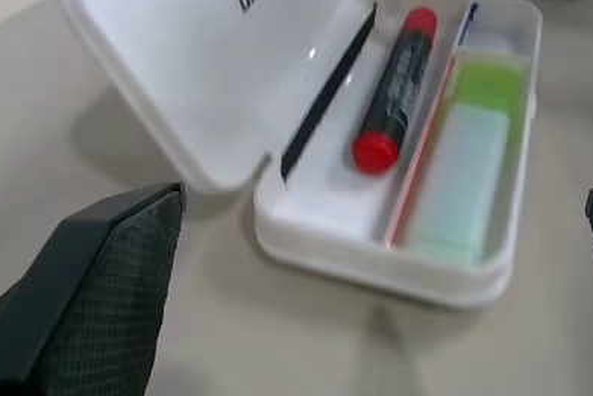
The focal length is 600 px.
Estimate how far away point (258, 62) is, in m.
0.233
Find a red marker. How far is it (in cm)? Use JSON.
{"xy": [376, 144], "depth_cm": 22.6}
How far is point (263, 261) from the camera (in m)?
0.205
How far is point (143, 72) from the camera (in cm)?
17.8
